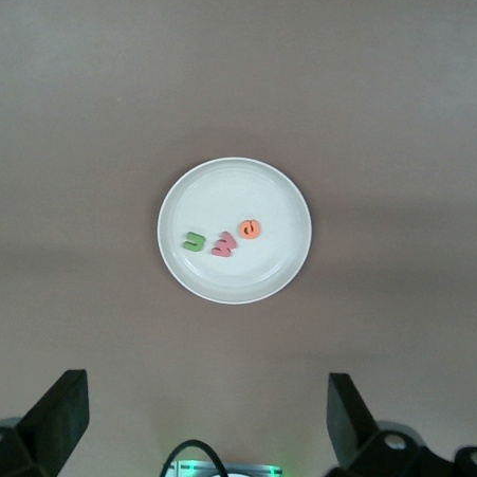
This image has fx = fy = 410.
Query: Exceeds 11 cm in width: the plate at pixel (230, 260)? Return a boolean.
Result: true
